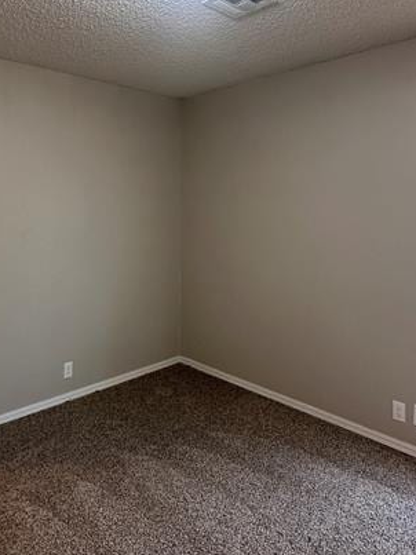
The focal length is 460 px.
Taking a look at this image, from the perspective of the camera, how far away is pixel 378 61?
2.85m

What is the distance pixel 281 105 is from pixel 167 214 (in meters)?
1.40

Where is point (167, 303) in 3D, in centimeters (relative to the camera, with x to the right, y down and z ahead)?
(-40, 21, 428)

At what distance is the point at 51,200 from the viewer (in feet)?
10.7

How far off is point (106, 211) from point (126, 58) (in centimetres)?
124

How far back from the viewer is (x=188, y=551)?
218 centimetres

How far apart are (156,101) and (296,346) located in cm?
236

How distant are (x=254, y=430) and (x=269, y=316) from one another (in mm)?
865

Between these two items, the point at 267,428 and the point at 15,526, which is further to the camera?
the point at 267,428

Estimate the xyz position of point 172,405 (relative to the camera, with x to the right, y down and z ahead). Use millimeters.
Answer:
(-288, 925, 3572)

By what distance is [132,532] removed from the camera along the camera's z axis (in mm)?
2267

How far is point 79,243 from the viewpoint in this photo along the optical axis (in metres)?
3.48

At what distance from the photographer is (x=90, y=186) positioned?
348 cm

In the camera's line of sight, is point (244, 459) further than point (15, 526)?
Yes

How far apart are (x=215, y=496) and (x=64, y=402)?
148 centimetres

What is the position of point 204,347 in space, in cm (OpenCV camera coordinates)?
(-6, 60, 427)

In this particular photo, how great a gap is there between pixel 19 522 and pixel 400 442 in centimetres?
225

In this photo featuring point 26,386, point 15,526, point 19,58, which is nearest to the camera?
point 15,526

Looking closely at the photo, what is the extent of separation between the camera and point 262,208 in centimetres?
362

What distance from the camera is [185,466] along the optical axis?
281 cm

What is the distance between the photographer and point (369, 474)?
286 centimetres

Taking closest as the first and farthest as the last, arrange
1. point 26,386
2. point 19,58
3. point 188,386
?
point 19,58 < point 26,386 < point 188,386

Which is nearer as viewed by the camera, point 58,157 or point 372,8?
point 372,8
